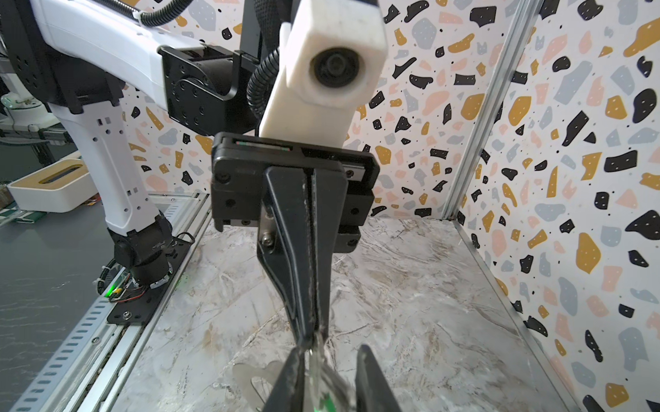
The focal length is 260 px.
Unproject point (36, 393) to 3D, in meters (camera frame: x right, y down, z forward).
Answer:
(-0.429, 0.257, 0.380)

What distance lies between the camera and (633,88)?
39.9 cm

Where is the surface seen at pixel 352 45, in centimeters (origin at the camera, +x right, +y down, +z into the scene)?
(0.8, -5.4, 9.5)

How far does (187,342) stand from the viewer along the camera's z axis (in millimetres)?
455

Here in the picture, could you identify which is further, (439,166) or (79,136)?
(439,166)

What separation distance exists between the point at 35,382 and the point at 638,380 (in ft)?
2.898

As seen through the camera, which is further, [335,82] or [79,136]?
[79,136]

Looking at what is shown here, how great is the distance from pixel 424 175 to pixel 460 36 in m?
0.340

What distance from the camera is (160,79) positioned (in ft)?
0.750

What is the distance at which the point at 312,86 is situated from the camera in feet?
0.374

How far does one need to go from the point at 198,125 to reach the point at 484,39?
2.278 feet

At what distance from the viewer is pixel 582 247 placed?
0.459 m

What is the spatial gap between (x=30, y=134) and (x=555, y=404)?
1795 millimetres

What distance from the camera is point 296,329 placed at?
0.117 m

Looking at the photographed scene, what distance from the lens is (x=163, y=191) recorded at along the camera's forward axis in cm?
81.2

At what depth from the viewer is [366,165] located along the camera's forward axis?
174 mm

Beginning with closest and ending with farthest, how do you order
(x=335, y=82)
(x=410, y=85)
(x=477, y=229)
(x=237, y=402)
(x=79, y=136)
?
(x=335, y=82), (x=79, y=136), (x=237, y=402), (x=410, y=85), (x=477, y=229)
